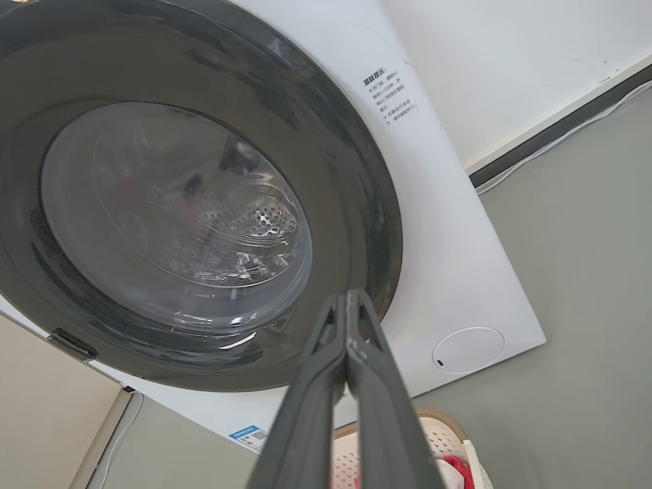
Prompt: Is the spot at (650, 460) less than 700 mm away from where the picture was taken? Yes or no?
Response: Yes.

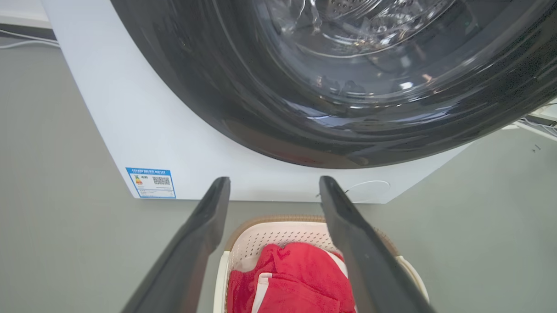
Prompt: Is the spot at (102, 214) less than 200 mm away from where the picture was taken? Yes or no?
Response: No.

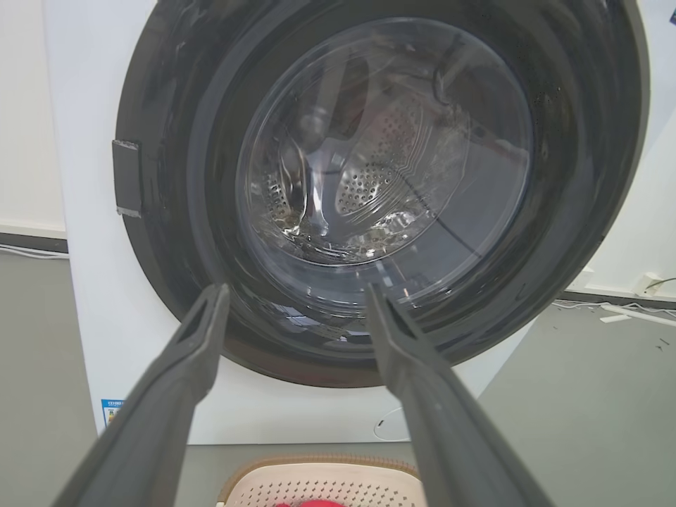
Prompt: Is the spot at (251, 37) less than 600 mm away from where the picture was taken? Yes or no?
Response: Yes.

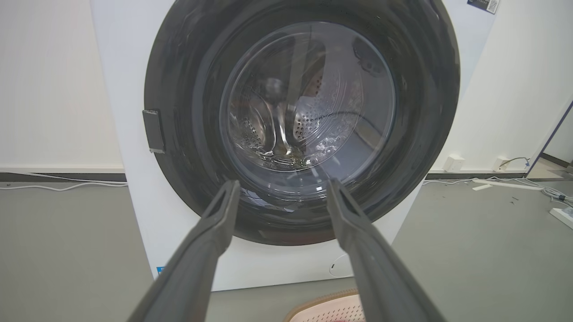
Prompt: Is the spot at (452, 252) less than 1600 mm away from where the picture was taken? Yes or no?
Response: Yes.

